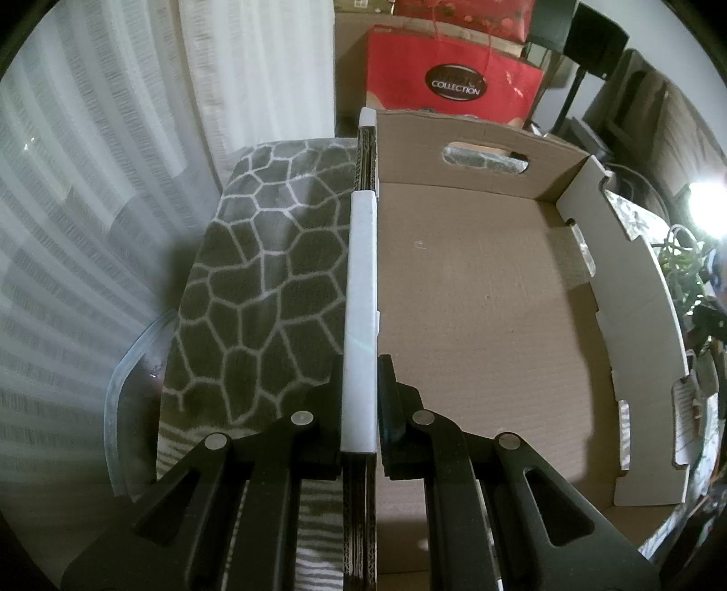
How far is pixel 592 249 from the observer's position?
15.2 cm

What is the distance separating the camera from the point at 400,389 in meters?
0.09

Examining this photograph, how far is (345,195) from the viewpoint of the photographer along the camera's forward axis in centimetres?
18.9

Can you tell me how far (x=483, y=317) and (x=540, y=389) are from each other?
5.5cm

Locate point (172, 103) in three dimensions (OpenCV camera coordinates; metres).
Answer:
(-0.159, -0.160, 0.153)

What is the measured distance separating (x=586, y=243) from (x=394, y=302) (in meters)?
0.16

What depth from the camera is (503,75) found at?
34.1 cm

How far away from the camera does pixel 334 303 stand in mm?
153

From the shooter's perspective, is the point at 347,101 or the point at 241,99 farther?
the point at 347,101

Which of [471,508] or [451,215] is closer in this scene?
[471,508]

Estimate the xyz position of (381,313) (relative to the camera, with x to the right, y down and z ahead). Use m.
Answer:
(0.010, 0.010, 0.146)

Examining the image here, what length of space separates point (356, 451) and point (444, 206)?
165mm

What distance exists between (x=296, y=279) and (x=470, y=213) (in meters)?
0.12

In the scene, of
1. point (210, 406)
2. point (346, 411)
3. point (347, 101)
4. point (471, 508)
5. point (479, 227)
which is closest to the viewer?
point (471, 508)

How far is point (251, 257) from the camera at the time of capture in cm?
16.6

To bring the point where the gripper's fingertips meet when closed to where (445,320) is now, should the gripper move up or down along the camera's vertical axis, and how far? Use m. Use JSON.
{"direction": "up", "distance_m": 0.021}

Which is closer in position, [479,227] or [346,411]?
[346,411]

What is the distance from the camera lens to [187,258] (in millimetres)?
311

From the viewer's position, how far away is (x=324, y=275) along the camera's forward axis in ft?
0.53

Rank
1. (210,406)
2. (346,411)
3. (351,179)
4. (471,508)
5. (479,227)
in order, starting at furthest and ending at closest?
(351,179)
(479,227)
(210,406)
(346,411)
(471,508)

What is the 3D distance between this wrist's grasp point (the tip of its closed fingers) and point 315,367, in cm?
2.4

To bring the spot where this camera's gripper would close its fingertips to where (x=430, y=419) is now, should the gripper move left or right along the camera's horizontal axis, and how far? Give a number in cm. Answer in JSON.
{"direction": "right", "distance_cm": 2.1}

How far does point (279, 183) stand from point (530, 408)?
223 millimetres

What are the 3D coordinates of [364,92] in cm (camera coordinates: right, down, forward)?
(0.6, -42.9, 48.6)

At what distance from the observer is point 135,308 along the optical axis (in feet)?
0.87

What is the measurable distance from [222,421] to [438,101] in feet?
1.86

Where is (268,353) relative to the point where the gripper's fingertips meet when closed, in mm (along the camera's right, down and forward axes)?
(-49, -3, 9)
